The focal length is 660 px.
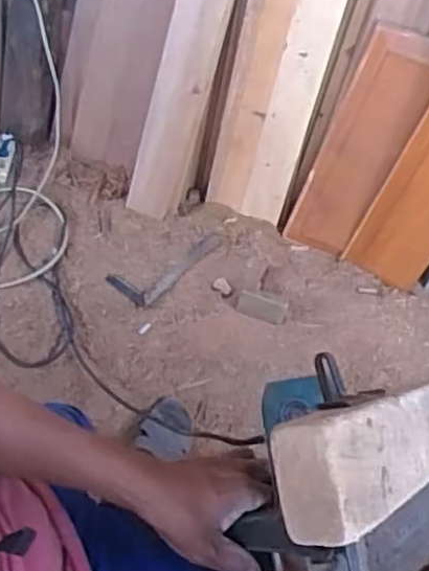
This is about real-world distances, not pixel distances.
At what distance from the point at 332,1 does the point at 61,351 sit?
3.071 feet

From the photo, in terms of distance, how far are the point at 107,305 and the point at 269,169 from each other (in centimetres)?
50.1

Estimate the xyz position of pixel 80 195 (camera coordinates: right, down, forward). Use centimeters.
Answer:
(-34.7, -23.3, 167.4)

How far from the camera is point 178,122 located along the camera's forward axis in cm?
146.5

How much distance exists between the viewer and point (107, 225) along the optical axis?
1.601m

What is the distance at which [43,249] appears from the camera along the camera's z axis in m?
1.554

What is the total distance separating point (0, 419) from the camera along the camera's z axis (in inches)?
20.49

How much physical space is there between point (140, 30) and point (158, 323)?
26.80 inches

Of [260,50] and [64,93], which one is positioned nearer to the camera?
[260,50]

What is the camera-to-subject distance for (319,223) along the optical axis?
1622 mm

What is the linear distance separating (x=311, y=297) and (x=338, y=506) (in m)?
1.347

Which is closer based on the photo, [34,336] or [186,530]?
[186,530]

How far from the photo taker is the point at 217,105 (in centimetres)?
152.5

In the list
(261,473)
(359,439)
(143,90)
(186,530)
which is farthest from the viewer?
(143,90)

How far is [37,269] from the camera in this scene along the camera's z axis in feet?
5.041

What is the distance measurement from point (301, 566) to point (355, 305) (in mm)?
1166

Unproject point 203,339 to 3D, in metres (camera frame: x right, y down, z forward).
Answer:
(-0.027, 0.125, 1.558)

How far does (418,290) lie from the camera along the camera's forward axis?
5.450ft

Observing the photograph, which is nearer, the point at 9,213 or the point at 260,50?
the point at 260,50

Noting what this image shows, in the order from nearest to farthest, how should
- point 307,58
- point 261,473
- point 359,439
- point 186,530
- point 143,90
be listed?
point 359,439 → point 186,530 → point 261,473 → point 307,58 → point 143,90

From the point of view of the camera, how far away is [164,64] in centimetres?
139.7

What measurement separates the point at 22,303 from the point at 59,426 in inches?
40.29

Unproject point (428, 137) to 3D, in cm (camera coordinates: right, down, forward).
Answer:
(45.5, -31.6, 141.5)
